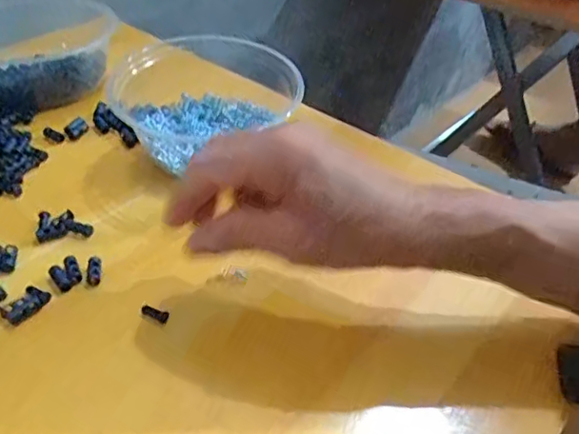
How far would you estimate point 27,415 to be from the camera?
0.939 feet

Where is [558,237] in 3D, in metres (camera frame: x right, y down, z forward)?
(0.129, 0.010, 0.277)

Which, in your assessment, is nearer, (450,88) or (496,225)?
(496,225)

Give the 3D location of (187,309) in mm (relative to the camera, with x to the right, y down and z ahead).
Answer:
(-59, 54, 336)

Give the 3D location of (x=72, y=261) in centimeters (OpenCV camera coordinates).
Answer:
(-13.4, 2.7, 35.7)

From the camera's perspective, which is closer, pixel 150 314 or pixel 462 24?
pixel 150 314

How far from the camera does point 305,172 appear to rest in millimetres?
277

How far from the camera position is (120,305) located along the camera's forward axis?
33.8cm

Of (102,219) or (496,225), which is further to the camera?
(102,219)

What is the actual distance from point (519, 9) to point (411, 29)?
59.6cm

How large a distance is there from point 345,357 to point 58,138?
29.4cm

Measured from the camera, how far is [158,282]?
346 mm

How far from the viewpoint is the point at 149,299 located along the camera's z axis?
339 mm

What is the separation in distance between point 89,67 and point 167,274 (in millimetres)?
252

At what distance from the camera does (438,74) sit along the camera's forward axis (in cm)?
151.8

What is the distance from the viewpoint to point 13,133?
1.514 feet

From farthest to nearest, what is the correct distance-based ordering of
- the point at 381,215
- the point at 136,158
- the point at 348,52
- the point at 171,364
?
the point at 348,52
the point at 136,158
the point at 171,364
the point at 381,215

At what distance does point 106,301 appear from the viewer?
1.113 ft

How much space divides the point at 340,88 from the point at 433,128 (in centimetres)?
30.1

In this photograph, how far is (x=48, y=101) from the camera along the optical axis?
19.60 inches

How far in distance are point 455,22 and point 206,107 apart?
103.9 cm

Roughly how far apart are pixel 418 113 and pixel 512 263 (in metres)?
1.421

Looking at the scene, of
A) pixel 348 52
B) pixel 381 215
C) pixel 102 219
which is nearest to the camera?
pixel 381 215
